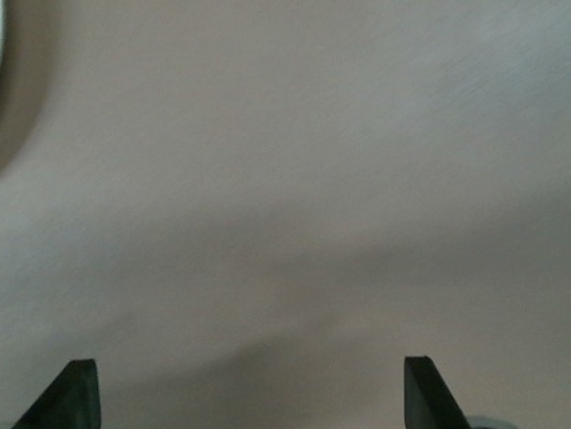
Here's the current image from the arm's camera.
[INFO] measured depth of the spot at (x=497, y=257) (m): 0.240
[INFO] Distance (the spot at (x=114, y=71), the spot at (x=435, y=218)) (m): 0.164
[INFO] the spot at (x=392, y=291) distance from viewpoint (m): 0.243
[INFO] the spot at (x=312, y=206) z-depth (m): 0.241
